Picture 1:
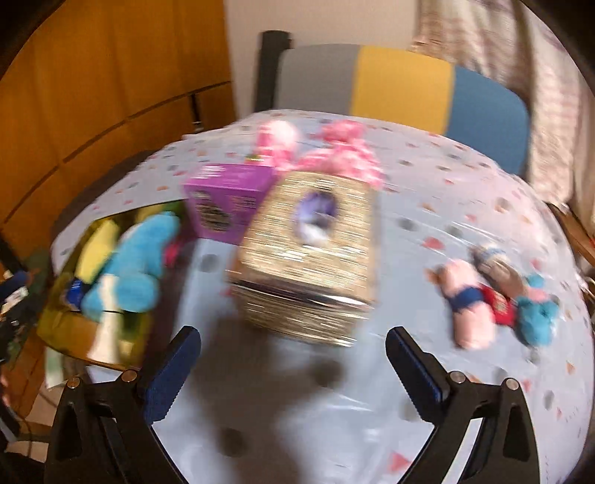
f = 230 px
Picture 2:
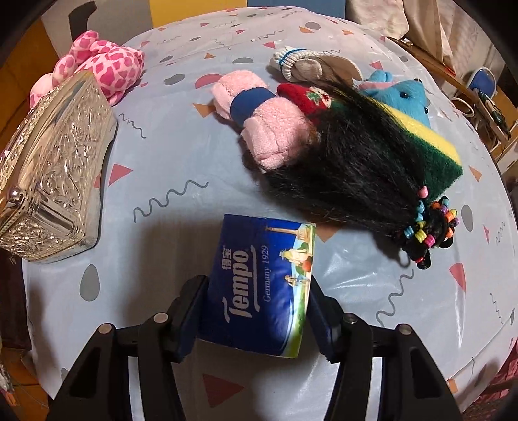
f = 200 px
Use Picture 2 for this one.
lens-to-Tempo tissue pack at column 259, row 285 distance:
9 cm
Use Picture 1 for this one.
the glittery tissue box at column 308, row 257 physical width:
11 cm
